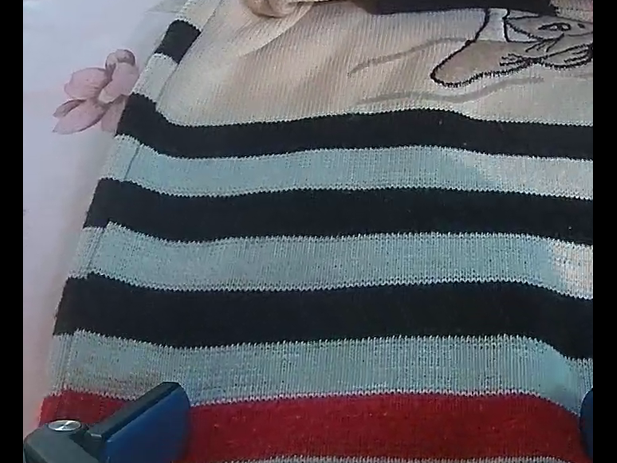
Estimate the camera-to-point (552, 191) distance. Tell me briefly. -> Close to 16.8 cm.
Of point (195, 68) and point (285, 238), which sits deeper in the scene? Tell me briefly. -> I'd go with point (195, 68).
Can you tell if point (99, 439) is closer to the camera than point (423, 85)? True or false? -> True
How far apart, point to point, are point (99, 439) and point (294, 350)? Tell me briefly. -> ~6.1 cm
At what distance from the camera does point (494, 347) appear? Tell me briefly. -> Close to 14.1 cm.
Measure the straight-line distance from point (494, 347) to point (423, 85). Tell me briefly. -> Best guess: 9.9 cm.
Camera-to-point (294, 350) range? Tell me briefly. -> Around 15.1 cm.
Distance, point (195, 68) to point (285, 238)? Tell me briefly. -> 8.3 cm or so.
